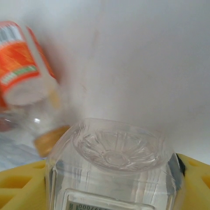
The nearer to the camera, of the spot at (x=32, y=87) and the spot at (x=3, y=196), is the spot at (x=3, y=196).
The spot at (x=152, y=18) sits 165 millimeters from the camera.
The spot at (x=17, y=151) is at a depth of 233 millimeters.
